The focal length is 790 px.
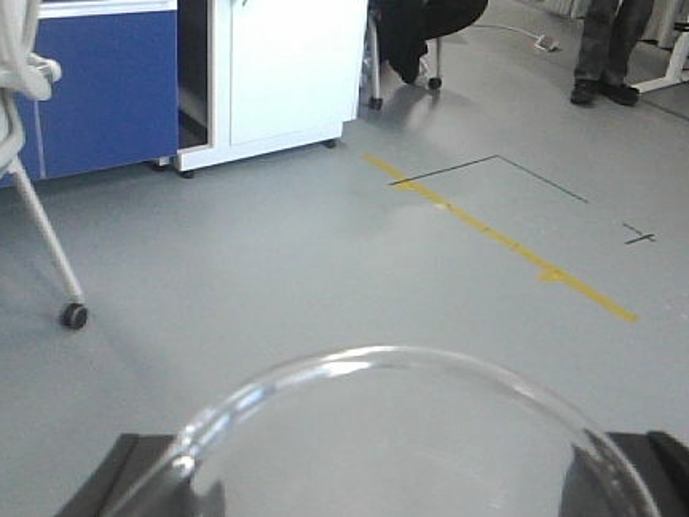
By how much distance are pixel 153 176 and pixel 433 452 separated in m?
2.385

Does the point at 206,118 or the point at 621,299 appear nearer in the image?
the point at 621,299

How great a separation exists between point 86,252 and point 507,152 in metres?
1.556

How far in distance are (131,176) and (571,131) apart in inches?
67.83

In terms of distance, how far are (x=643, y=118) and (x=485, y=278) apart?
5.480ft

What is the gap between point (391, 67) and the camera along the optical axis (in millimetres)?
3449

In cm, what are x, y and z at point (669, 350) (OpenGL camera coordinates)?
(80.1, -22.7, -190.8)

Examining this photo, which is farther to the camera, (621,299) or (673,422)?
(621,299)

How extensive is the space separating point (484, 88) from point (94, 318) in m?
2.216

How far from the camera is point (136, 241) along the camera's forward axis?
2083mm

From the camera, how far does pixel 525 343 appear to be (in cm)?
187.4

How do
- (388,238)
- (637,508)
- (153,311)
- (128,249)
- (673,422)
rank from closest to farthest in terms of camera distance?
(637,508)
(673,422)
(153,311)
(128,249)
(388,238)

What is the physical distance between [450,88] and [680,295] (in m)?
1.595

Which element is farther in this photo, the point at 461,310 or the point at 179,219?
the point at 179,219

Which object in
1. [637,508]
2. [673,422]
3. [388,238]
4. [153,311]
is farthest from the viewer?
[388,238]

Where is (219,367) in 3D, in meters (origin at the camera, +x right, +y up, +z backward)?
(-0.265, -0.232, -1.690)

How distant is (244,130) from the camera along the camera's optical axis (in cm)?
244.8

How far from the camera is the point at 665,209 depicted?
102.46 inches

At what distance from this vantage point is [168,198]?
2.300 metres

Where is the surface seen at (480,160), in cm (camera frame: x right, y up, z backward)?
(48.2, 34.8, -278.2)

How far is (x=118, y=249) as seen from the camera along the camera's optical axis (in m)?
2.044

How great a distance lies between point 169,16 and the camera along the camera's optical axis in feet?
6.909

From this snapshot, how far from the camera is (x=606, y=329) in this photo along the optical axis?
196.2cm
